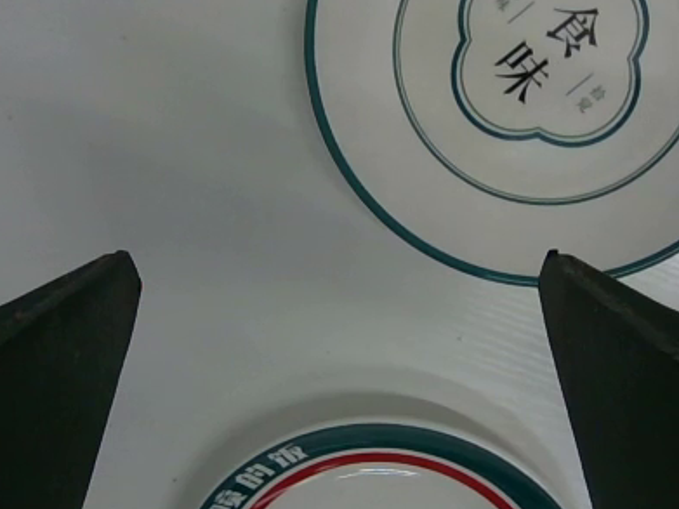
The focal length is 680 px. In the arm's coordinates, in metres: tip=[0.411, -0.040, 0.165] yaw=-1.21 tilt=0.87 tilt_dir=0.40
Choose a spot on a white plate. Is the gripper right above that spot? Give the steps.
White plate: at (558, 11)
Spot straight below the gripper: (367, 224)
Offset right in the picture ≈ 0.082 m
Offset up in the picture ≈ 0.091 m
Picture right, in the arm's axes = (cos(yaw), sin(yaw)) = (cos(-1.21), sin(-1.21)) = (0.353, -0.936)
Picture up, in the arm's axes = (-sin(yaw), cos(yaw)) = (0.936, 0.353)
Move = offset right * picture right + offset up * picture up = 0.082 * (0.353, -0.936) + 0.091 * (0.936, 0.353) = (0.114, -0.045) m
Target = tip + move = (0.411, -0.040) + (0.114, -0.045) = (0.525, -0.085) m
Length of the move = sqrt(0.114^2 + (-0.045)^2) = 0.123 m
Lined up (within 0.02 m)? 0.123 >= 0.02, so no
